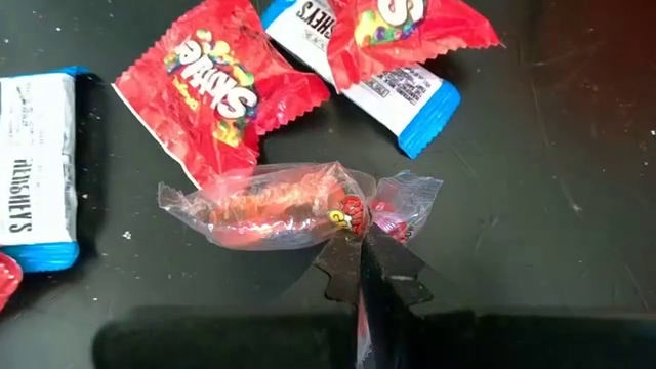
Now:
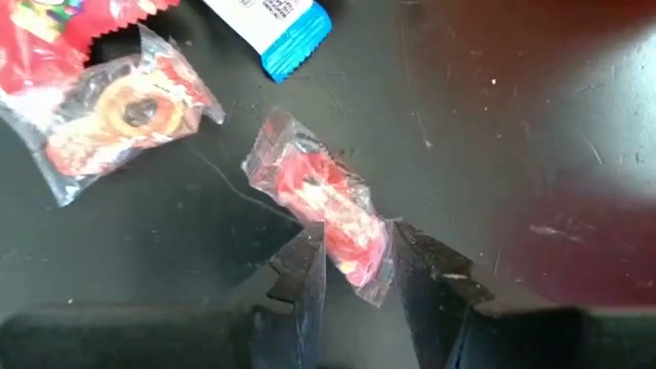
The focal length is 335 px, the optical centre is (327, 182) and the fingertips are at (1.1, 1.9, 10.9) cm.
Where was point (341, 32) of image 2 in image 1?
[470, 102]
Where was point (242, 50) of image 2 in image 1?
[376, 130]
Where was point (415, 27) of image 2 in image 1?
[548, 86]
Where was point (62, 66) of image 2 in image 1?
[241, 163]
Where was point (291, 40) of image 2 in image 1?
[424, 119]
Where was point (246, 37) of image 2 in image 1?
[385, 123]
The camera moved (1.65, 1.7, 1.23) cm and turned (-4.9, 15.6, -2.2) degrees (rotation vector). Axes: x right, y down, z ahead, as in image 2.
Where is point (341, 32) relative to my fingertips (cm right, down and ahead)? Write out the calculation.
Match in image 1: (470, 102)
Lens distortion: small
With the camera's turn undone = (470, 102) rotated by (4.9, -15.6, 2.2) degrees = (376, 82)
Parallax in y = 82 - 32 = 50 px
Pixels from centre = 82 - 182 = -100 px
Depth = (focal length * move down - pixels from centre * move ahead) / parallax = (335 * 1.7 - (-100) * 1.23) / 50 = (569.5 - (-123)) / 50 = 692.5 / 50 = 13.8 cm
Right of the camera = (x - centre x) * depth / focal length = (341 - 327) * 13.8 / 335 = 0.6 cm
Down from the camera = (y - centre y) * depth / focal length = (32 - 182) * 13.8 / 335 = -6.2 cm
From the fingertips = (right, down, depth) - fingertips = (0.6, -6.2, 13.8) - (1.1, 1.9, 10.9) = (-0.5, -8.1, 2.9) cm
Between the fingers? no
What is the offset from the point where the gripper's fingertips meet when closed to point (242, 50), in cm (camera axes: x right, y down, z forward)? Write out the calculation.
Match in image 1: (376, 130)
Lens distortion: small
With the camera's turn undone = (376, 130) rotated by (4.9, -15.6, 2.2) degrees = (287, 100)
Parallax in y = 100 - 50 = 50 px
Pixels from centre = 100 - 182 = -82 px
Depth = (focal length * move down - pixels from centre * move ahead) / parallax = (335 * 1.7 - (-82) * 1.23) / 50 = (569.5 - (-100.86)) / 50 = 670.36 / 50 = 13.4 cm
Right of the camera = (x - centre x) * depth / focal length = (242 - 327) * 13.4 / 335 = -3.4 cm
Down from the camera = (y - centre y) * depth / focal length = (50 - 182) * 13.4 / 335 = -5.3 cm
From the fingertips = (right, down, depth) - fingertips = (-3.4, -5.3, 13.4) - (1.1, 1.9, 10.9) = (-4.5, -7.2, 2.5) cm
Between the fingers? no
